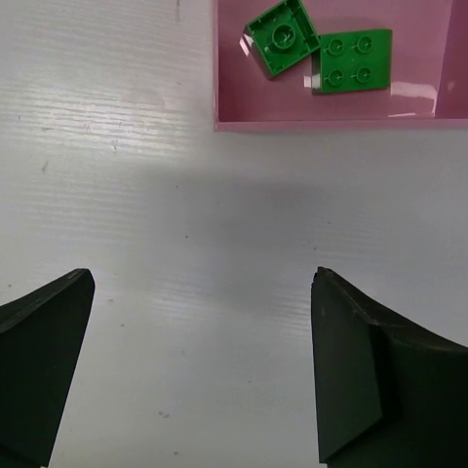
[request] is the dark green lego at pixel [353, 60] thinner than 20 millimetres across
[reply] no
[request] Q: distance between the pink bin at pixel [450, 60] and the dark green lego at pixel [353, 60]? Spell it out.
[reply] sixty-five millimetres
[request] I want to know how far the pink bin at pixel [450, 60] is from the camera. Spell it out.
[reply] two hundred twenty-nine millimetres
